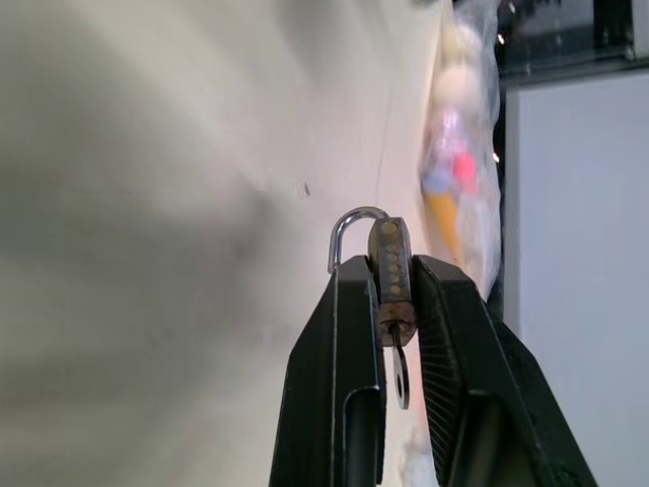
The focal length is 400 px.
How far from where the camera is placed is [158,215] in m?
0.114

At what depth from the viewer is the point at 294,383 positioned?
63 mm

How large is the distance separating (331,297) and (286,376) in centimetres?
1.8

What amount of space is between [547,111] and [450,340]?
0.996 metres

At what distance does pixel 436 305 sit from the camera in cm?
7.3

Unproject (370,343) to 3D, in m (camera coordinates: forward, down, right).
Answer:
(0.066, 0.017, 0.008)

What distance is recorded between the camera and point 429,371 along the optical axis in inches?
2.92

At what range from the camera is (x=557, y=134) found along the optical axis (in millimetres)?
867

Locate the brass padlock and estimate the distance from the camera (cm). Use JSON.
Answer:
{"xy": [392, 275], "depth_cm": 8.9}

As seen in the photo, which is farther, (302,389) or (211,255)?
(211,255)

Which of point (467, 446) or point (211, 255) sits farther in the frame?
point (211, 255)

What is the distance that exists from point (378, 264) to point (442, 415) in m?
0.036

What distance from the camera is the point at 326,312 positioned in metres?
0.073

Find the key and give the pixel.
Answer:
[399, 370]

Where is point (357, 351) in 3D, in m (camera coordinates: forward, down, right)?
(0.065, 0.018, 0.006)

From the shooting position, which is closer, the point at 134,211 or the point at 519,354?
the point at 519,354

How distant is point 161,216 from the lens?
0.115m

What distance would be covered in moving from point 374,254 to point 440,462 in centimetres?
4.5

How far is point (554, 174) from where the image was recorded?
858mm
